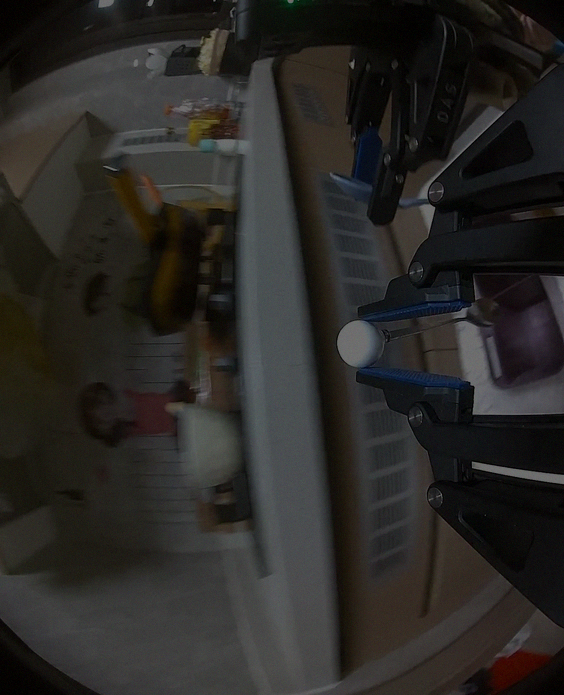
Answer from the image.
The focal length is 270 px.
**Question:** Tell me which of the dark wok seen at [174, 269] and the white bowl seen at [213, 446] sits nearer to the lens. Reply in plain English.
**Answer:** Looks like the white bowl.

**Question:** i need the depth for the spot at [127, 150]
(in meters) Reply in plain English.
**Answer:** The depth is 0.69 meters.

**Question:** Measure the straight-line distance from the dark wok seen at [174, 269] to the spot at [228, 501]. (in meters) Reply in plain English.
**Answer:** Roughly 0.41 meters.

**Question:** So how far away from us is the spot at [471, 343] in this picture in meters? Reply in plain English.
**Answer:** Roughly 0.33 meters.

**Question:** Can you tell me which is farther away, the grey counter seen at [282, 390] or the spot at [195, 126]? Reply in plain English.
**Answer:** Farther: the spot at [195, 126]

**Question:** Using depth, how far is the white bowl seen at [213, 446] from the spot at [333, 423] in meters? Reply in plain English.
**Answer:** I get 0.14 meters.

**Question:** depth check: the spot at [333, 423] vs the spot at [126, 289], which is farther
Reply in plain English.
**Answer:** Looks like the spot at [126, 289].

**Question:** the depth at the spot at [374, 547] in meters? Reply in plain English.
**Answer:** Roughly 0.23 meters from the viewpoint.

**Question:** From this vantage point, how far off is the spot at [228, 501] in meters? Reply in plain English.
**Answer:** 0.36 meters or so.

